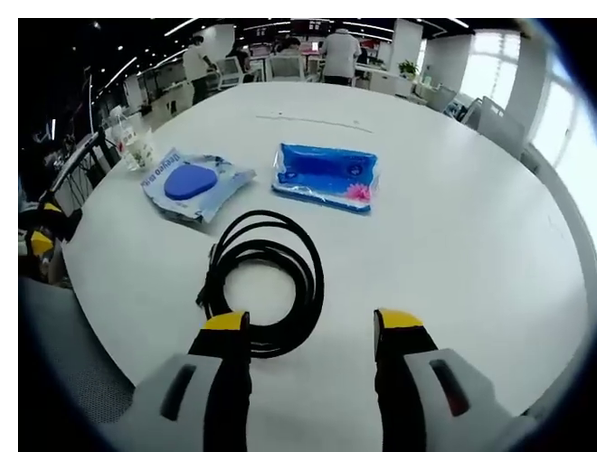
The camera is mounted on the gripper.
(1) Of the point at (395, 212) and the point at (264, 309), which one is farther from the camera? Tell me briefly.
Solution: Probably the point at (395, 212).
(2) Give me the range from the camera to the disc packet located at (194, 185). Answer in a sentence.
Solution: I'd say 236 millimetres.
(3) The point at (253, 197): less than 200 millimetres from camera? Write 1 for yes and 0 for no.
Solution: 0
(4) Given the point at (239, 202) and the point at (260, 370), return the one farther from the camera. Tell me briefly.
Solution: The point at (239, 202), by depth.
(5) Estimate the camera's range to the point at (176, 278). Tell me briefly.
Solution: 165 millimetres.
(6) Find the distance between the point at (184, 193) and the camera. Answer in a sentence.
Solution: I'd say 226 millimetres.
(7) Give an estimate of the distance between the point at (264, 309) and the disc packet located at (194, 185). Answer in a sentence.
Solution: I'd say 203 millimetres.
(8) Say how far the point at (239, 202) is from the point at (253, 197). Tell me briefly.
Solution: About 20 millimetres apart.
